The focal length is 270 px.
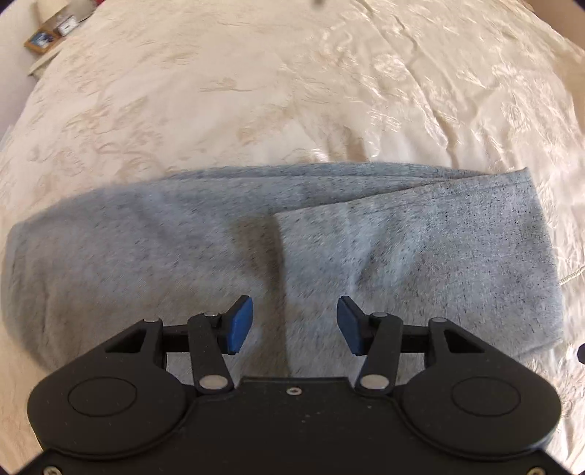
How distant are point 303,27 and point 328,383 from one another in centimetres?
46.4

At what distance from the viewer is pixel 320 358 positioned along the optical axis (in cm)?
18.3

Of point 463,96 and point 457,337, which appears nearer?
point 457,337

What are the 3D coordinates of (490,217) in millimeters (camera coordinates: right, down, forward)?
(192, -22, 219)

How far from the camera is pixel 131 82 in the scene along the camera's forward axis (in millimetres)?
318

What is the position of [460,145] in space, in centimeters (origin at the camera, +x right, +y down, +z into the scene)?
(18.0, -10.4, 24.7)

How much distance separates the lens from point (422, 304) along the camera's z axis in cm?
18.8

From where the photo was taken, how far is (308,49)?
0.307m

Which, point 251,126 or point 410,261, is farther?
point 251,126

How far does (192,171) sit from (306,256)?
0.450 ft

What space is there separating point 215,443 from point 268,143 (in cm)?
24.6

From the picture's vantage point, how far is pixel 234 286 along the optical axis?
20.4cm

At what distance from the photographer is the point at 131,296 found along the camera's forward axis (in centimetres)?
20.2

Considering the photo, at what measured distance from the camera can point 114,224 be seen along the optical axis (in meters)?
0.219

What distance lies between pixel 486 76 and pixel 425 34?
125 millimetres

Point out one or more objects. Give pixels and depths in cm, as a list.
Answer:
- cream bedspread (255,91): 27.9 cm

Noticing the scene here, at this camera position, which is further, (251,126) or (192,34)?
(192,34)

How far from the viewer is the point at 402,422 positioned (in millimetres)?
47
